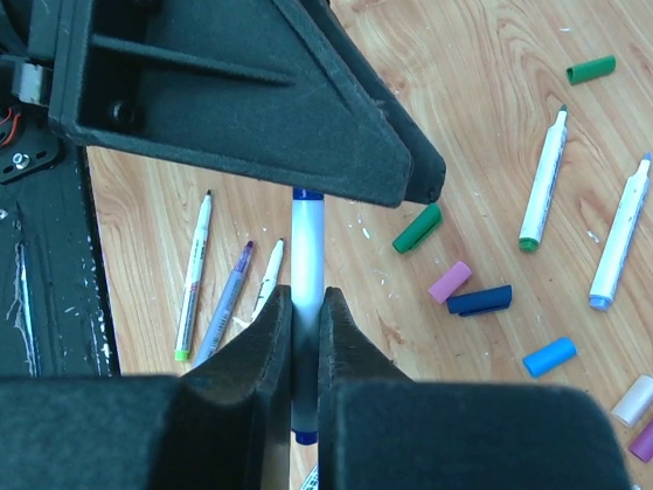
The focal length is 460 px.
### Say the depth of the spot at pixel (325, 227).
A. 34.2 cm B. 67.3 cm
A. 34.2 cm

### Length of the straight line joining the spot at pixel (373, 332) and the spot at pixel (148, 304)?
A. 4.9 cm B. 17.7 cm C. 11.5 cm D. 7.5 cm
B. 17.7 cm

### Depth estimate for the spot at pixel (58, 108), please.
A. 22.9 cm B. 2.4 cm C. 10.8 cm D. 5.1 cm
C. 10.8 cm

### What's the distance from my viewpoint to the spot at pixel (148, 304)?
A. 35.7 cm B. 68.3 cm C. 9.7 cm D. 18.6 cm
A. 35.7 cm

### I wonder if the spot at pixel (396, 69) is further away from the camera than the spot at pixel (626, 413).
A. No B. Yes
B. Yes

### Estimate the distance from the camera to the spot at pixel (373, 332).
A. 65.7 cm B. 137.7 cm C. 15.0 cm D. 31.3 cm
D. 31.3 cm

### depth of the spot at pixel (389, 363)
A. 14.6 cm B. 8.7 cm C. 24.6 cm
B. 8.7 cm

